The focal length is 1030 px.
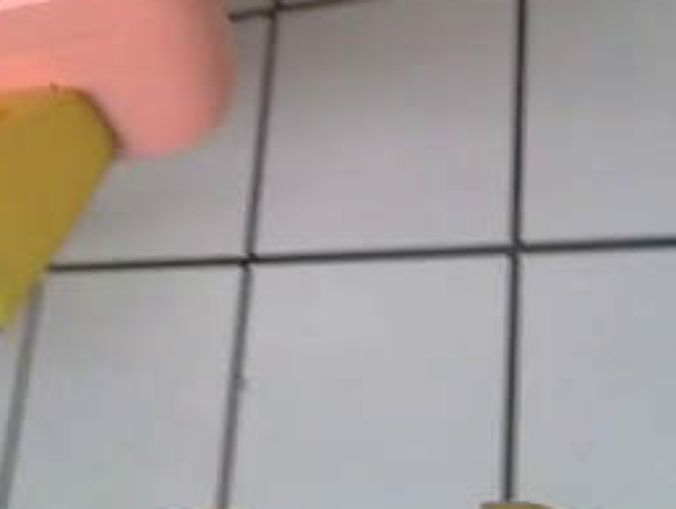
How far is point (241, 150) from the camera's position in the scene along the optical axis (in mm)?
387

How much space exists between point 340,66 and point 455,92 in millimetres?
48

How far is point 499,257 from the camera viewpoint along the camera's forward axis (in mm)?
329

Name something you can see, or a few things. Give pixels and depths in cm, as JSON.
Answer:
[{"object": "salmon-pink case", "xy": [43, 40], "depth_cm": 16.1}]

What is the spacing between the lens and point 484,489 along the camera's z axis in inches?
12.33

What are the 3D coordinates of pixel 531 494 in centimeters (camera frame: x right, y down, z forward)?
(5.6, 7.0, 30.6)

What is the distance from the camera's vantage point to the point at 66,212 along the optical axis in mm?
172

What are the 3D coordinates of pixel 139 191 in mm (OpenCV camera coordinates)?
(-78, -25, 405)

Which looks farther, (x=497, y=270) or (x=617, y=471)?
(x=497, y=270)

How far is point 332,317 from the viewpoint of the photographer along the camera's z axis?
0.35m

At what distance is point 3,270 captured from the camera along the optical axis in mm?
166

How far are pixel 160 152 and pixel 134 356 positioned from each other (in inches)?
8.55

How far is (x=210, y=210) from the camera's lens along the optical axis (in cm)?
38.7

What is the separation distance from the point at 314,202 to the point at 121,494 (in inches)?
4.91

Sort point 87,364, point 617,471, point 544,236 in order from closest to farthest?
point 617,471
point 544,236
point 87,364

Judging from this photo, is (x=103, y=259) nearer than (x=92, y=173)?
No

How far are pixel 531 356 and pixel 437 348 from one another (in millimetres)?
31

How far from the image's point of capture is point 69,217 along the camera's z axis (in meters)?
0.17
